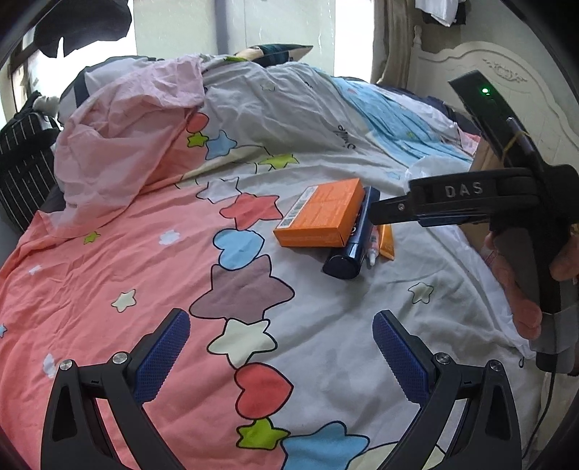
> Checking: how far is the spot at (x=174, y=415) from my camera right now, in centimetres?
12.3 centimetres
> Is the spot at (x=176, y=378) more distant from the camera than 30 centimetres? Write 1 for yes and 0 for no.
0
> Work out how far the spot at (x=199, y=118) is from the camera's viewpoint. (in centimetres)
34.2 centimetres
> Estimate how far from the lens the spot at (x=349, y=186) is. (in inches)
9.4 inches
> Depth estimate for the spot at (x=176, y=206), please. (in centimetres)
29.8 centimetres
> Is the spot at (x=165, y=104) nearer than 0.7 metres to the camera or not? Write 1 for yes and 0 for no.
1
